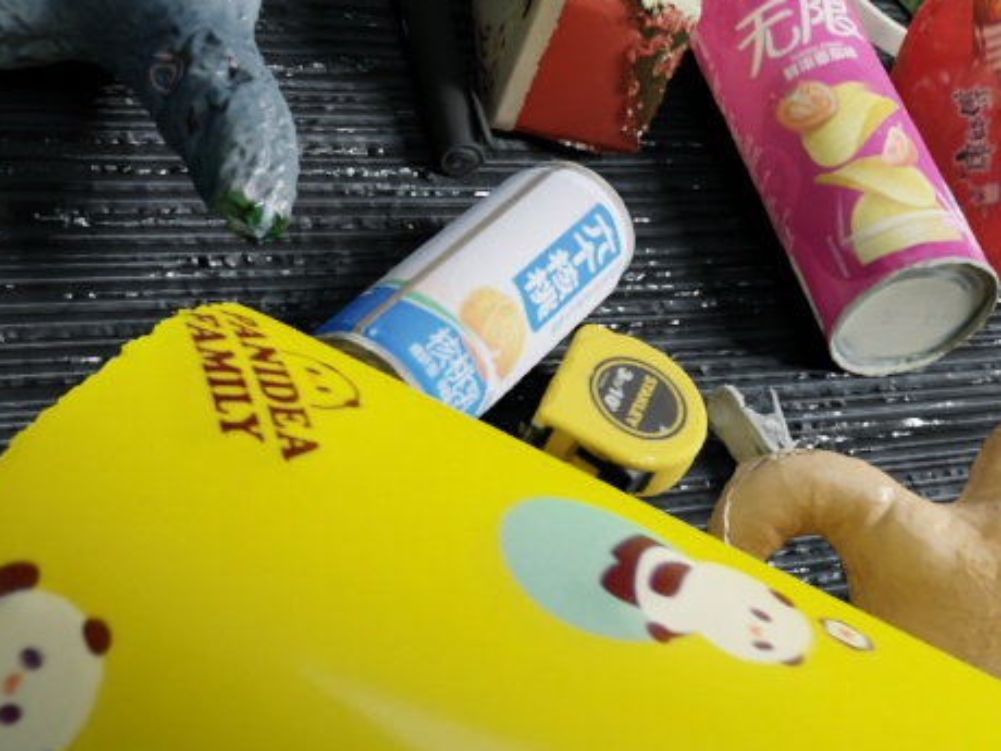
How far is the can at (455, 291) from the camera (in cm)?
65.5
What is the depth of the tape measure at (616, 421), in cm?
67.1
